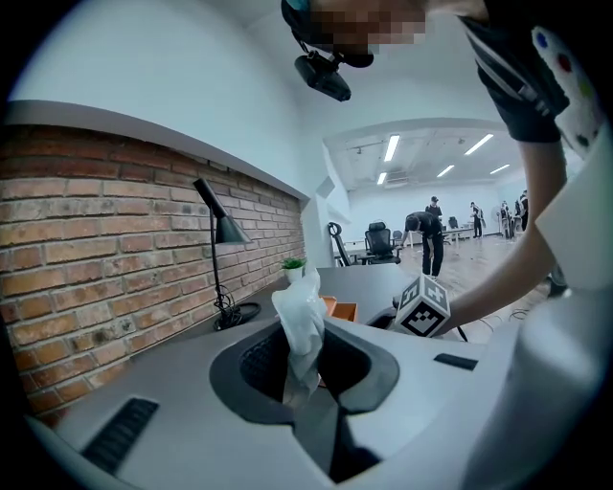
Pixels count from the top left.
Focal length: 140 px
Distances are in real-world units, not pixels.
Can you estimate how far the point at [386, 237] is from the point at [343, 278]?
7.7 feet

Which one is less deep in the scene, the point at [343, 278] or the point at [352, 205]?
the point at [343, 278]

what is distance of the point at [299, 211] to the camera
4.9 feet

